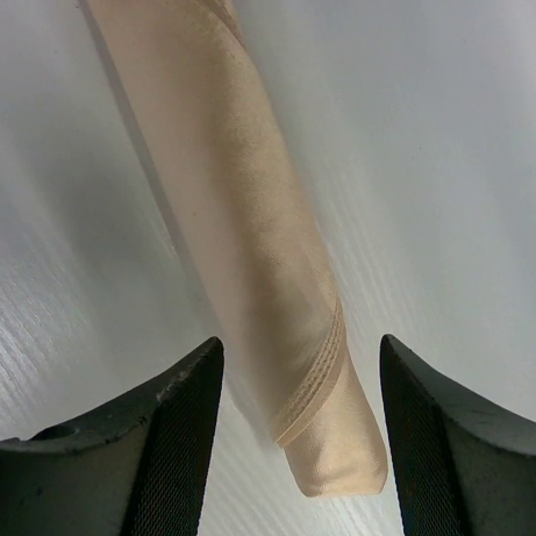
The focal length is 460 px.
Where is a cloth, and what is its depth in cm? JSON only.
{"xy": [234, 192], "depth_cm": 14.9}
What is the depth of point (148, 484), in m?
0.08
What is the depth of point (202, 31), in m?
0.14
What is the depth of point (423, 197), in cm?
21.1
